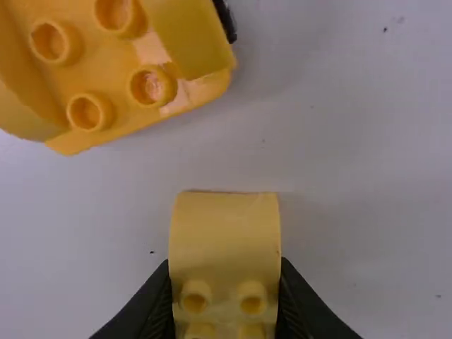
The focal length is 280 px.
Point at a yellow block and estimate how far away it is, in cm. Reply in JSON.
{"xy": [224, 238], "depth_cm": 7.8}
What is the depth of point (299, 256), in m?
0.095
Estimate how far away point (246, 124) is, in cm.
8.2
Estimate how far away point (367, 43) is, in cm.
7.2
